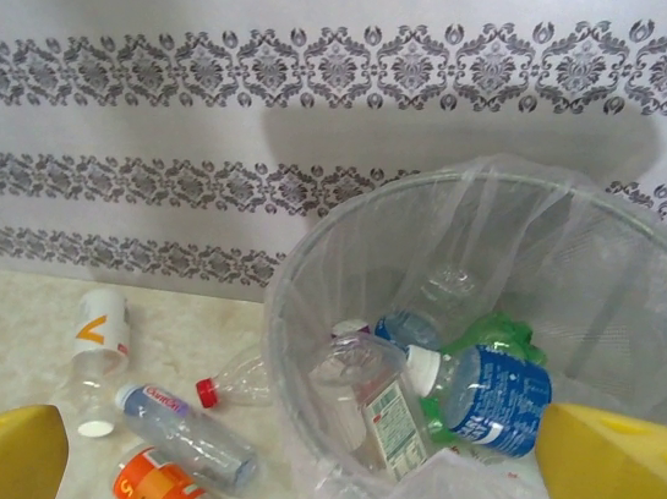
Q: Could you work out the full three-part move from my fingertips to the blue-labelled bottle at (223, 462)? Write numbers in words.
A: left: seventy-six millimetres, down: three hundred thirty-five millimetres, forward: two hundred seventy-three millimetres
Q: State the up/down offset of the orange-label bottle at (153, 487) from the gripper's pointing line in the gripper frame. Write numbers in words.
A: down: three hundred thirty-one millimetres
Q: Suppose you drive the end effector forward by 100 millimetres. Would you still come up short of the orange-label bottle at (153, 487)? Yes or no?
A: yes
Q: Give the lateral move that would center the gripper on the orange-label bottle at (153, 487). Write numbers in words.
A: left: one hundred thirty-eight millimetres
